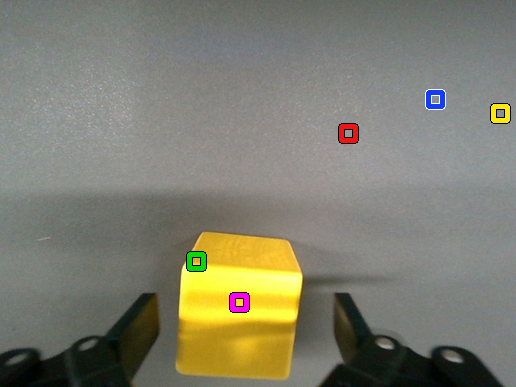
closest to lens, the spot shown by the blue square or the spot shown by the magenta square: the spot shown by the magenta square
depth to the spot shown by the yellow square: 17.0 centimetres
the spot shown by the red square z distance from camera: 16.7 centimetres
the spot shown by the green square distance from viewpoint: 12.8 centimetres
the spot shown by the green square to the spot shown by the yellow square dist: 17.9 centimetres
